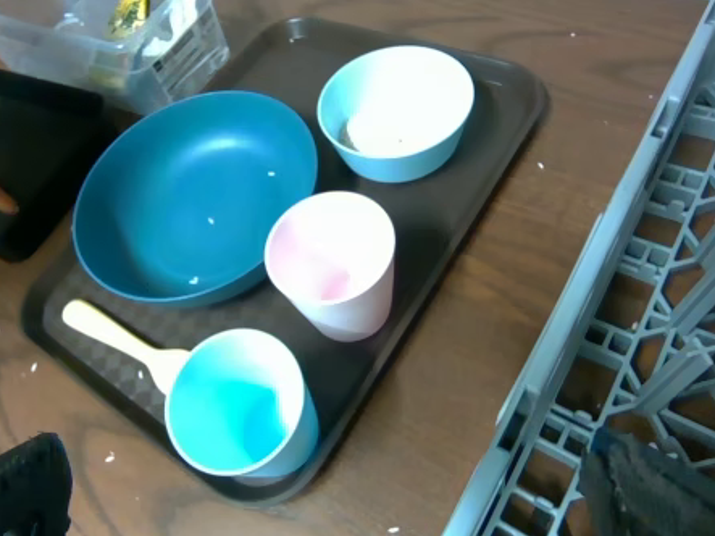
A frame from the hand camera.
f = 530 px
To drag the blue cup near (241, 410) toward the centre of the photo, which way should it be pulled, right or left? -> Right.
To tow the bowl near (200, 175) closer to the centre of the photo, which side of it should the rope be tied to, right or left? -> Right.
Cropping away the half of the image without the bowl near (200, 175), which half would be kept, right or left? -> Left.
